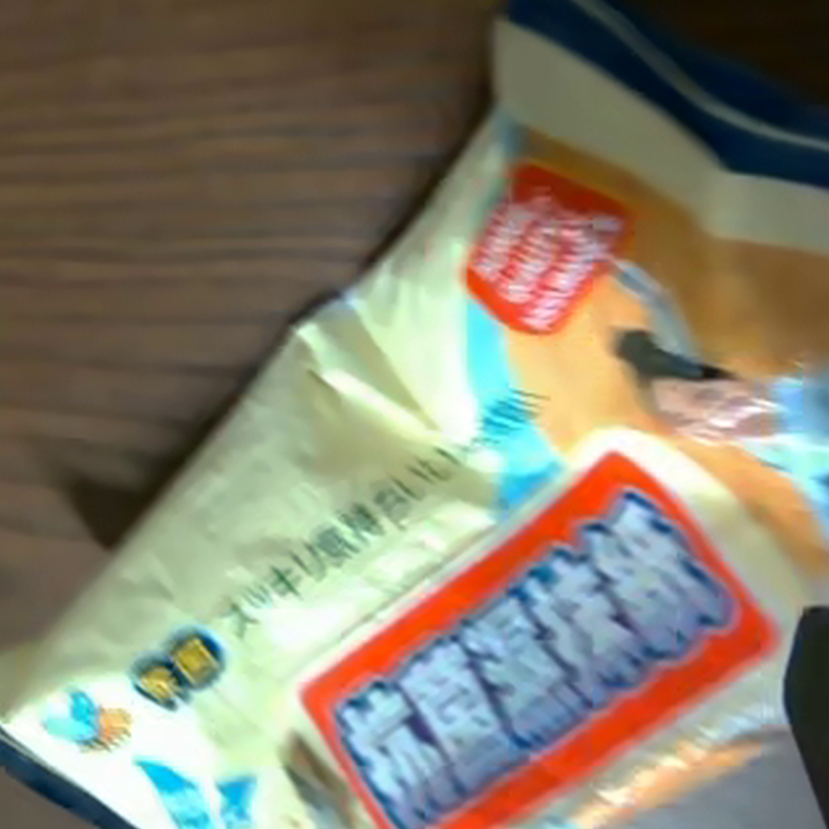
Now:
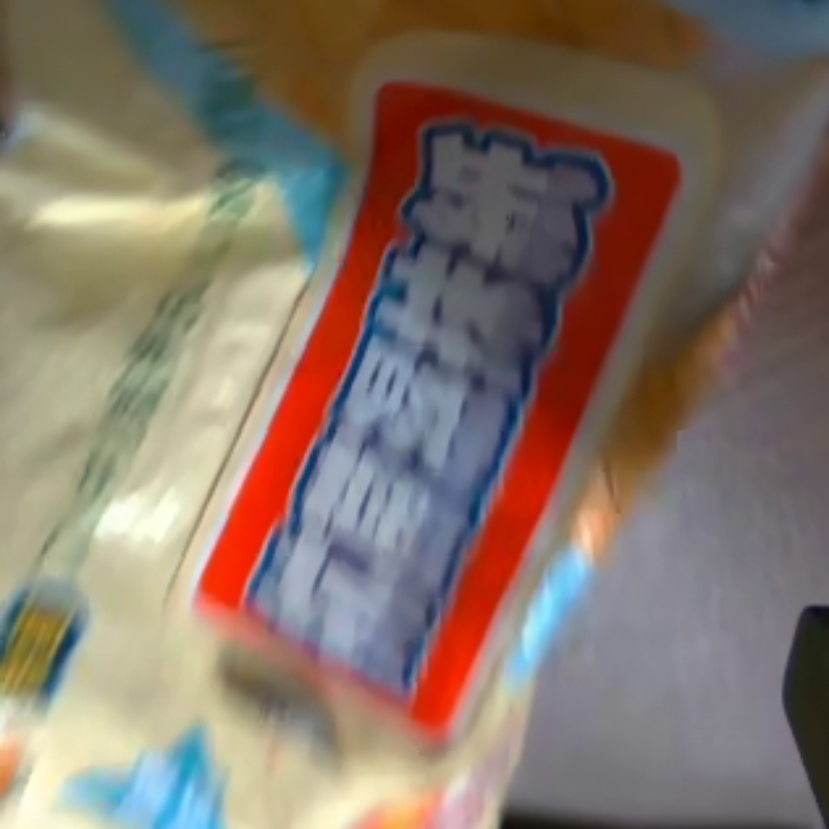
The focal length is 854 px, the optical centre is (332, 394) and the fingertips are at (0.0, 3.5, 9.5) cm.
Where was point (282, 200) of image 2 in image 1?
[500, 463]
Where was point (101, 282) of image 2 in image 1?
[349, 448]
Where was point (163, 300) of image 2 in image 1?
[386, 491]
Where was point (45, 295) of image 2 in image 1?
[309, 439]
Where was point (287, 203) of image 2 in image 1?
[503, 467]
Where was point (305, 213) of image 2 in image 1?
[511, 481]
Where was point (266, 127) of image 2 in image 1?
[521, 434]
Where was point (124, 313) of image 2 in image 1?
[354, 482]
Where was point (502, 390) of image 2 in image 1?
[584, 695]
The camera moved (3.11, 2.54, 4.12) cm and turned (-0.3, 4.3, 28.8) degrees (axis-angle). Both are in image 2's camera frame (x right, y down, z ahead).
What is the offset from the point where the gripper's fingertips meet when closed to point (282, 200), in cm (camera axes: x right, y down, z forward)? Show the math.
Same point in image 1: (500, 463)
Lens distortion: small
Corrected for the turn = (500, 463) rotated by (0.3, -4.3, -28.8) degrees = (448, 385)
Disparity in y = 385 - 200 = 185 px
Pixels from centre = 385 - 394 = -9 px
Depth = (focal length * move down - pixels from centre * move ahead) / disparity = (854 * 2.54 - (-9) * 4.12) / 185 = (2169.16 - (-37.08)) / 185 = 2206.24 / 185 = 11.9 cm
Right of the camera = (x - centre x) * depth / focal length = (282 - 332) * 11.9 / 854 = -0.7 cm
Down from the camera = (y - centre y) * depth / focal length = (200 - 394) * 11.9 / 854 = -2.7 cm
From the fingertips = (right, down, depth) - fingertips = (-0.7, -2.7, 11.9) - (0.0, 3.5, 9.5) = (-0.7, -6.2, 2.4) cm
Would closing now pinch that exact spot? no
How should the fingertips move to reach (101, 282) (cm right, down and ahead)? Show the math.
Same point in image 1: (349, 448)
Lens distortion: small
Corrected for the turn = (349, 448) rotated by (0.3, -4.3, -28.8) degrees = (310, 445)
Disparity in x = 310 - 101 = 209 px
Pixels from centre = 310 - 332 = -22 px
Depth = (focal length * move right - pixels from centre * move ahead) / disparity = (854 * 3.11 - (-22) * 4.12) / 209 = (2655.94 - (-90.64)) / 209 = 2746.58 / 209 = 13.1 cm
Right of the camera = (x - centre x) * depth / focal length = (101 - 332) * 13.1 / 854 = -3.5 cm
Down from the camera = (y - centre y) * depth / focal length = (282 - 394) * 13.1 / 854 = -1.7 cm
From the fingertips = (right, down, depth) - fingertips = (-3.5, -1.7, 13.1) - (0.0, 3.5, 9.5) = (-3.5, -5.2, 3.6) cm
Would closing now pinch that exact spot? no
